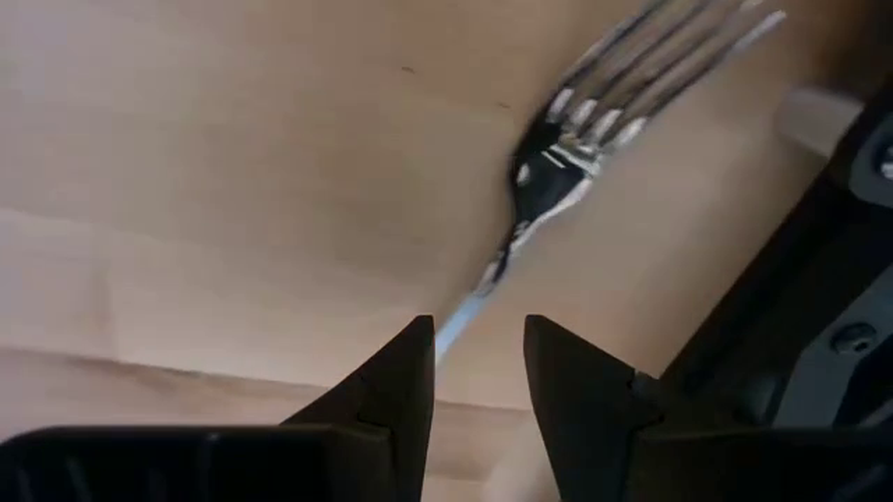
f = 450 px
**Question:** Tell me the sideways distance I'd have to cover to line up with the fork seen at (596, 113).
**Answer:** It comes to 2.1 centimeters to the right.

